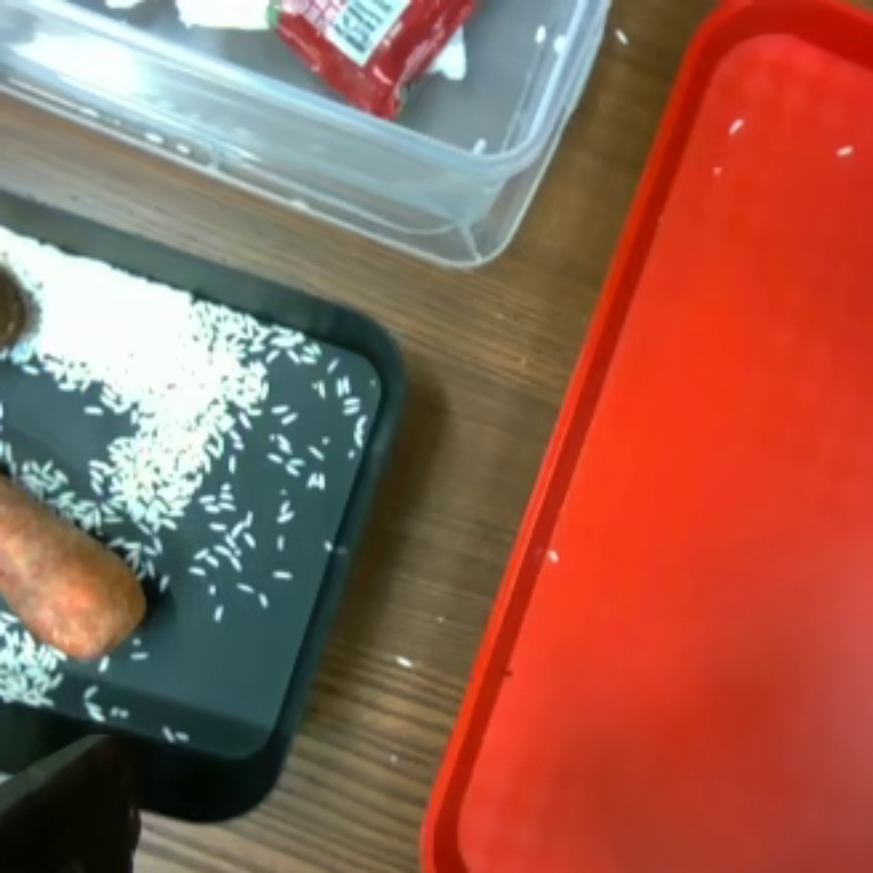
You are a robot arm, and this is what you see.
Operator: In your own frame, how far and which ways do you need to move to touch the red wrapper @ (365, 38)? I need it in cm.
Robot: left: 7.0, up: 7.8, forward: 27.5
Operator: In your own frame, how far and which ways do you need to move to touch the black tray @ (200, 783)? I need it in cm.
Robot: left: 13.7, down: 17.6, forward: 17.2
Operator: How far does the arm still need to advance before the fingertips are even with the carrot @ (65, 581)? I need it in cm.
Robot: 17.4
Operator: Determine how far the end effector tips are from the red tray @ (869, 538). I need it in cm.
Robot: 30.8
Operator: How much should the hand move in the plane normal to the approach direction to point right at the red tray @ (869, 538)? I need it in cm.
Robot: right: 13.3, down: 11.5
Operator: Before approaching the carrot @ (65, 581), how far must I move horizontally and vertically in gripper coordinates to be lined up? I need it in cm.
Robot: left: 16.8, down: 8.7
